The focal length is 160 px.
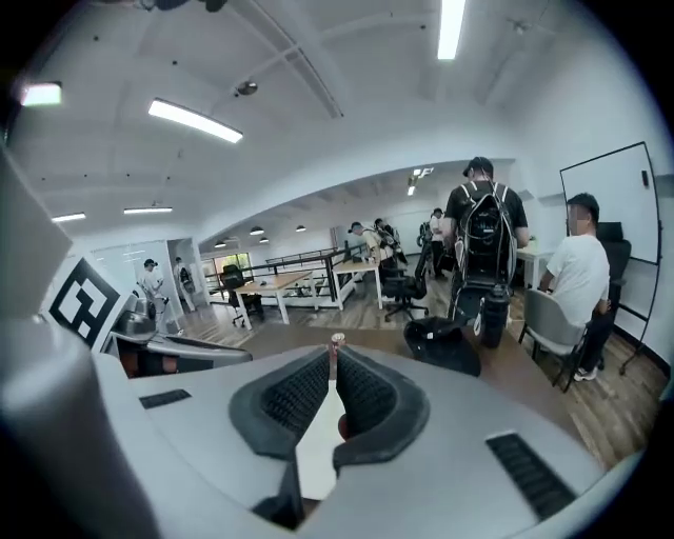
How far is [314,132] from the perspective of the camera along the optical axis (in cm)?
234.3

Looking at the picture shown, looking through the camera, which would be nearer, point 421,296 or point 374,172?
point 421,296

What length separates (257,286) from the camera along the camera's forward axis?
7.375 feet

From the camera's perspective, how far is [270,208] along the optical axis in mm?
2958

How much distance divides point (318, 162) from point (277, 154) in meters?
0.975

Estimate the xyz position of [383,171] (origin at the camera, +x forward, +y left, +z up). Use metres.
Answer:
(2.132, -0.742, 1.425)

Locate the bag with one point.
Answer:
(315, 442)

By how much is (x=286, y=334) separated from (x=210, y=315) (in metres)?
3.977

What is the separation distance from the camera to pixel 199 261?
4.145m

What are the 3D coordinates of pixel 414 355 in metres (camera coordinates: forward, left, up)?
(0.479, -0.280, -0.317)

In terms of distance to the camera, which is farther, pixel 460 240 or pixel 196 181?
pixel 196 181

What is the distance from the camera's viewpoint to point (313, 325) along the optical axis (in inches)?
93.13

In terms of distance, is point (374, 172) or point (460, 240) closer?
point (460, 240)

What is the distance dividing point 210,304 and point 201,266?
1.243 metres

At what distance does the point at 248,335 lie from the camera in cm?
226.4

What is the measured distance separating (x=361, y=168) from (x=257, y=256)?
4.894 meters

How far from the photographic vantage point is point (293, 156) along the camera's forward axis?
8.438 ft

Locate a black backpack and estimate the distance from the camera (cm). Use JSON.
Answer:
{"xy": [442, 343], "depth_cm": 43.6}

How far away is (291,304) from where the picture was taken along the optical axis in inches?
127.61
